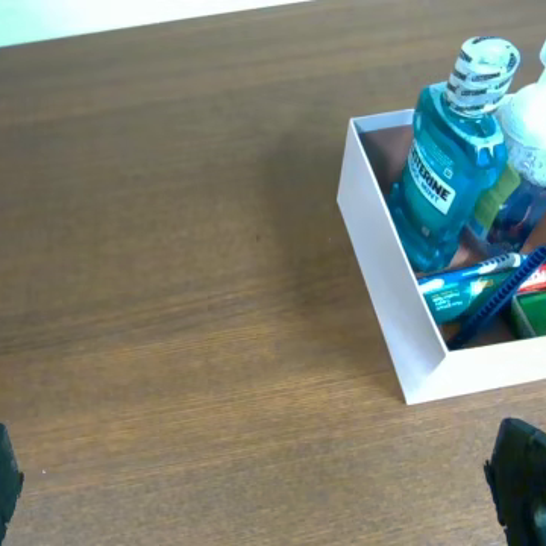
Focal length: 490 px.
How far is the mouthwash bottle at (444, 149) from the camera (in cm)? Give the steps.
True span ≈ 6.0 cm
Opposite edges: (413, 140), (502, 167)
Span in pixels = √((502 − 413)² + (167 − 140)²) = 93 px
Distance from the camera = focal length × true span ÷ span in pixels = 490 × 6.0 ÷ 93 = 31.6 cm
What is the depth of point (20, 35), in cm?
58.8
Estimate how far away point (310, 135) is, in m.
0.487
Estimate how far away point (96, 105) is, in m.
0.526
